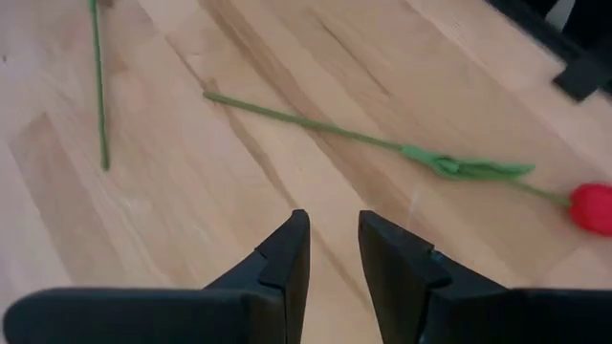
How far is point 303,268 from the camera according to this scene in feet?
0.272

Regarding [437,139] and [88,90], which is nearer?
[437,139]

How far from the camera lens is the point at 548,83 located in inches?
9.30

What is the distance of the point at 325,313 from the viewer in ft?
0.732

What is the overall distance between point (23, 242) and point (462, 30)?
0.431 metres

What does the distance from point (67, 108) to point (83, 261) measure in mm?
155

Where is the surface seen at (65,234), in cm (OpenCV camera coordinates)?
(-21.8, 5.3, 27.4)

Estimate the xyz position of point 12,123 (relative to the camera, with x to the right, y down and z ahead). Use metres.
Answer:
(-0.303, -0.053, 0.315)

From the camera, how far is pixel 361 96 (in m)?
0.259

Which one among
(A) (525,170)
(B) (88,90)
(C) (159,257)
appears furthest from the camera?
(B) (88,90)

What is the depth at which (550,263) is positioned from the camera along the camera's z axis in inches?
8.15

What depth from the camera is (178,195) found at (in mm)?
265

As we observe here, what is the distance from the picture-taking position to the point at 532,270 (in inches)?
8.18

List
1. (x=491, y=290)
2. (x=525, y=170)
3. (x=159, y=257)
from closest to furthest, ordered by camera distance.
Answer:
(x=491, y=290), (x=525, y=170), (x=159, y=257)

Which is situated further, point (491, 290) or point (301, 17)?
point (301, 17)

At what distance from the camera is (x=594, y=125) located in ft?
0.733

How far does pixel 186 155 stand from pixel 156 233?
2.81 inches

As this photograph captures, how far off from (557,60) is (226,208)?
0.287m

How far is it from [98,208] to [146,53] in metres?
0.157

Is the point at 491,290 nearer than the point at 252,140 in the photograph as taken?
Yes

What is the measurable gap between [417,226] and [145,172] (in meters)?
0.234

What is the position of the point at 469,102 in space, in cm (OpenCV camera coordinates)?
(12.7, -5.7, 24.2)

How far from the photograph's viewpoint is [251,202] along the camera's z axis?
9.94 inches
